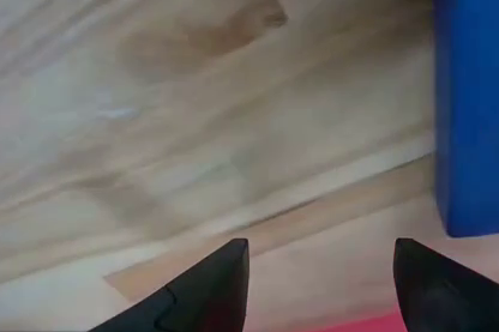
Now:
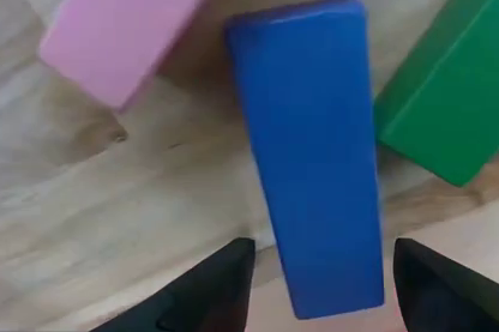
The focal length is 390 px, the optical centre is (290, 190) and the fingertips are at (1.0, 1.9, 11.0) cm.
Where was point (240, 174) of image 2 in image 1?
[410, 69]
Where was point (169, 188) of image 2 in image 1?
[322, 83]
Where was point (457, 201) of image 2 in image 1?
out of view
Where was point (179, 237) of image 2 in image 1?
[322, 144]
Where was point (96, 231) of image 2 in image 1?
[236, 135]
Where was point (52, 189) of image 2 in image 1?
[198, 85]
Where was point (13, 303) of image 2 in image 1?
[151, 209]
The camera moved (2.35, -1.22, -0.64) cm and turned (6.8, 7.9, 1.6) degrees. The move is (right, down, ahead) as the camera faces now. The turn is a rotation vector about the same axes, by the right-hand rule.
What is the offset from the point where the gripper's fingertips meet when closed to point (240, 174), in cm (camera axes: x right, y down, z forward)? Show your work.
In image 1: (410, 69)
Lens distortion: small
Without the rotation = (410, 69) rotated by (-6.8, -7.9, -1.6) degrees = (348, 119)
Parallax in x = 348 - 240 = 108 px
Pixels from centre = 348 - 290 = 58 px
Depth = (focal length * move right - pixels from centre * move ahead) / parallax = (390 * 2.35 - 58 * (-0.64)) / 108 = (916.5 - (-37.12)) / 108 = 953.62 / 108 = 8.8 cm
Right of the camera = (x - centre x) * depth / focal length = (240 - 290) * 8.8 / 390 = -1.1 cm
Down from the camera = (y - centre y) * depth / focal length = (174 - 190) * 8.8 / 390 = -0.4 cm
Offset = (right, down, depth) - fingertips = (-1.1, -0.4, 8.8) - (1.0, 1.9, 11.0) = (-2.1, -2.3, -2.2) cm
Between the fingers? no
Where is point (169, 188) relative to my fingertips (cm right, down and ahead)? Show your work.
In image 1: (322, 83)
Lens distortion: small
Without the rotation = (322, 83) rotated by (-6.8, -7.9, -1.6) degrees = (266, 132)
Parallax in x = 266 - 169 = 97 px
Pixels from centre = 266 - 290 = -24 px
Depth = (focal length * move right - pixels from centre * move ahead) / parallax = (390 * 2.35 - (-24) * (-0.64)) / 97 = (916.5 - 15.36) / 97 = 901.14 / 97 = 9.3 cm
Right of the camera = (x - centre x) * depth / focal length = (169 - 290) * 9.3 / 390 = -2.9 cm
Down from the camera = (y - centre y) * depth / focal length = (188 - 190) * 9.3 / 390 = 0.0 cm
Offset = (right, down, depth) - fingertips = (-2.9, 0.0, 9.3) - (1.0, 1.9, 11.0) = (-3.9, -1.9, -1.7) cm
Between the fingers? no
